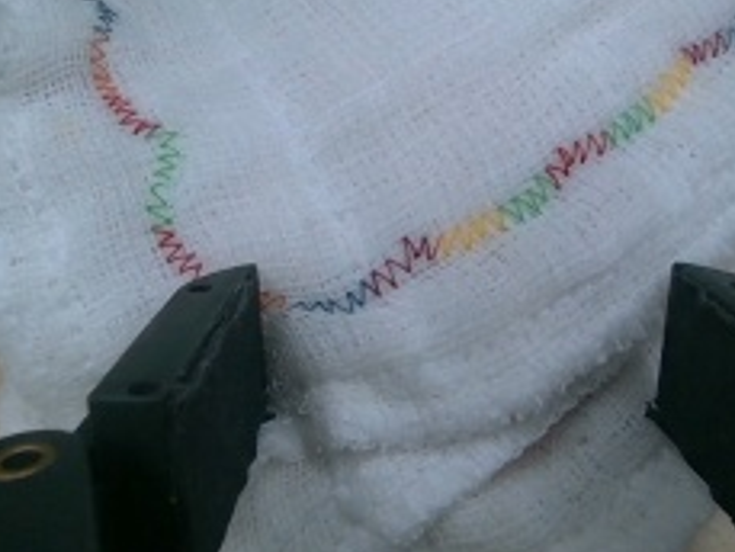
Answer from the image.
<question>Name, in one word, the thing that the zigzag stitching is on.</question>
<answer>Cloth</answer>
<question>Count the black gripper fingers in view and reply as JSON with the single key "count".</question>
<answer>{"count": 2}</answer>
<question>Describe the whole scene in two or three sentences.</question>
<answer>A white, loosely woven fabric fills most of the view, with a curving line of zigzag stitching in red, orange, green, yellow and blue. A thick, fuzzy fold runs across its lower part. Two black gripper fingers reach in from the lower left and the right edge.</answer>
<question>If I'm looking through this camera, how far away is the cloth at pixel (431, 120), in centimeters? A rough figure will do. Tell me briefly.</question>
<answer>Close to 9 cm.</answer>
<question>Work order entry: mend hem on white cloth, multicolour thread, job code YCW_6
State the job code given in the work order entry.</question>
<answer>The job code is YCW_6.</answer>
